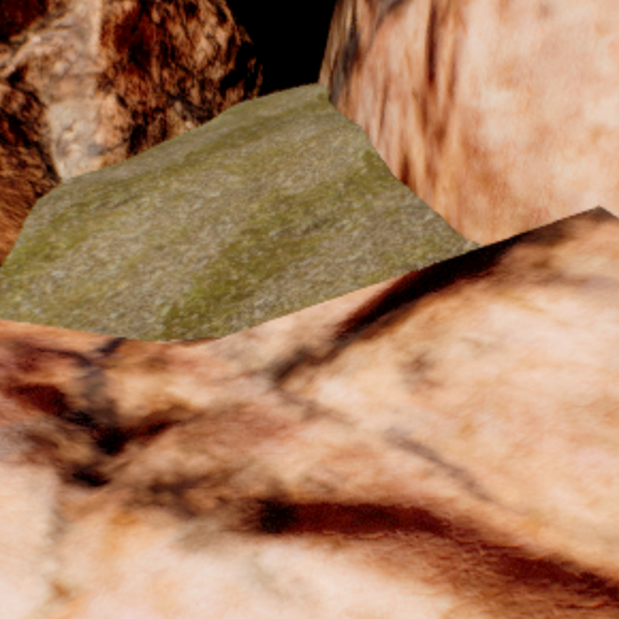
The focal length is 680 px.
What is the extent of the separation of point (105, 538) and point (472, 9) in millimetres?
4848

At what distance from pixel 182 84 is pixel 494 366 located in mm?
9539

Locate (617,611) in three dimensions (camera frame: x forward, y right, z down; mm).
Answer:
(2495, 1150, 1125)

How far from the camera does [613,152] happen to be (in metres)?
4.24

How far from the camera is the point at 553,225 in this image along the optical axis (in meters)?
4.35

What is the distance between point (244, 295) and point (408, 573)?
3790 mm

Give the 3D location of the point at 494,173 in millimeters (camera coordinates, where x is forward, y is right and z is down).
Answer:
(5353, 1461, -1062)

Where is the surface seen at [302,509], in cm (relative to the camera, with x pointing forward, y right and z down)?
(318, -3, 94)

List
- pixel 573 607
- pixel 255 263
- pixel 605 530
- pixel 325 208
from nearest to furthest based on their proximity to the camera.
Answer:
pixel 573 607
pixel 605 530
pixel 255 263
pixel 325 208

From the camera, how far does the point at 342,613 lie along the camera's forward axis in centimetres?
266

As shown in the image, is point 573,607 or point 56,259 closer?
point 573,607

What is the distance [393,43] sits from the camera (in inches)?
301

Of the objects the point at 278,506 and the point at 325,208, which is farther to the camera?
the point at 325,208

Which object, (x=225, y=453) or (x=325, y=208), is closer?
(x=225, y=453)

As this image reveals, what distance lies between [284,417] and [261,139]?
22.4ft

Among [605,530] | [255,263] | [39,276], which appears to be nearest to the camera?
[605,530]

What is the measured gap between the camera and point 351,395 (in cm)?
386

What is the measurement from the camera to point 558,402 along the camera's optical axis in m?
3.38

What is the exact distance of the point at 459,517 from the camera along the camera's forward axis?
2998 mm

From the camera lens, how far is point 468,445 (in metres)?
3.37

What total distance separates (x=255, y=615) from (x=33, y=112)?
9189 millimetres

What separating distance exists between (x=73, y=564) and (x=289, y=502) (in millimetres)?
1005

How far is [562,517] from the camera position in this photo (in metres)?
2.91
